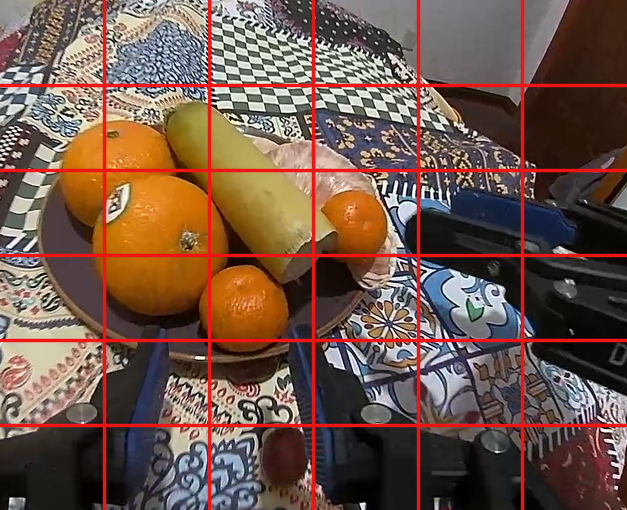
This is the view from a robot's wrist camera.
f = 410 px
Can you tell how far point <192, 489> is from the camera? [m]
approx. 0.141 m

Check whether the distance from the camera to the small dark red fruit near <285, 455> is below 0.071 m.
no

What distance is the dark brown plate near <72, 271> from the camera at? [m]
approx. 0.173 m

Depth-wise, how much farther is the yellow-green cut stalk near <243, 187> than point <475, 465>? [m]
approx. 0.100 m

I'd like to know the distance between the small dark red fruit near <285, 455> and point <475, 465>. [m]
approx. 0.109 m

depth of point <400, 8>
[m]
approx. 1.462 m

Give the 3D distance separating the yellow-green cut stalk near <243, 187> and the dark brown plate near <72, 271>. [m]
approx. 0.095 m

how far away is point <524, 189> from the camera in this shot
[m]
approx. 0.399 m

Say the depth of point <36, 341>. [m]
approx. 0.153 m

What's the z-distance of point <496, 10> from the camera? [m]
approx. 1.581 m

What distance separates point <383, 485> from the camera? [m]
approx. 0.063 m

